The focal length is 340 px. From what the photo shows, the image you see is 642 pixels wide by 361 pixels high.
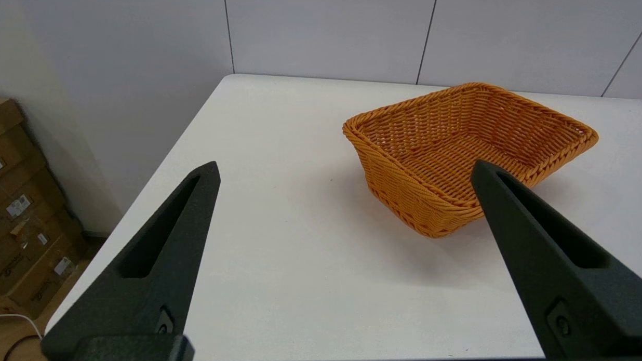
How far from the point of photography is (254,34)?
0.643 m

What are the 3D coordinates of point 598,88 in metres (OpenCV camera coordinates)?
(0.588, -0.195, 0.698)

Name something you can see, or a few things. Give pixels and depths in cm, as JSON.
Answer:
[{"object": "basket", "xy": [467, 150], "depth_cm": 51.7}]

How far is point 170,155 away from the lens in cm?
46.4

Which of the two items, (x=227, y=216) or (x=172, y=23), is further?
(x=172, y=23)

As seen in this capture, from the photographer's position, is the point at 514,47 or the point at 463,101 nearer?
the point at 463,101

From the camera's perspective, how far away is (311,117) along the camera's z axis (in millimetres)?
567

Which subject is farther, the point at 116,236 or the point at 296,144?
the point at 296,144

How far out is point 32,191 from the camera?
935 mm

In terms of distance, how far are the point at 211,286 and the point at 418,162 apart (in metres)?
0.324

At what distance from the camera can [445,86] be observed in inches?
27.71

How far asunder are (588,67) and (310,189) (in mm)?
651

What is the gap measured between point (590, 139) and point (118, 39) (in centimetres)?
80.9

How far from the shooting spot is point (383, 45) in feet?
2.131

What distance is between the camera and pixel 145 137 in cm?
81.9

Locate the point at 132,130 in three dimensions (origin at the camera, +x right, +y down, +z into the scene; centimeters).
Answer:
(-45.3, -12.1, 80.8)

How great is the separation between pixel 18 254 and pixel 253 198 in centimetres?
93.6

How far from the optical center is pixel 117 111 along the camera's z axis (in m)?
0.775
